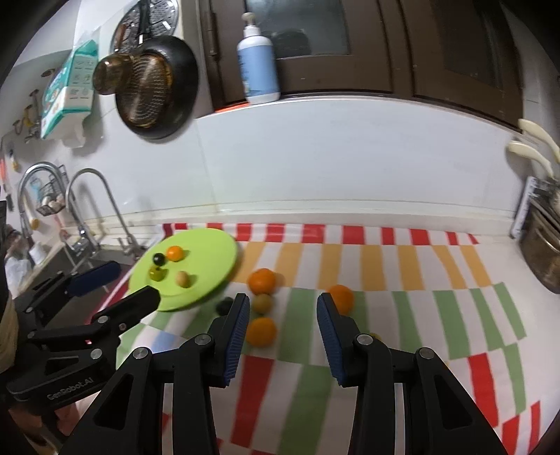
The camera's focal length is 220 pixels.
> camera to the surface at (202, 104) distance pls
about 342mm
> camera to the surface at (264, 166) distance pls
about 372mm
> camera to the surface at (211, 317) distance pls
about 276mm
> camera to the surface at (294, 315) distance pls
about 267mm
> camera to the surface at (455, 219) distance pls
about 331mm
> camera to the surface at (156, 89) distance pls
about 259mm
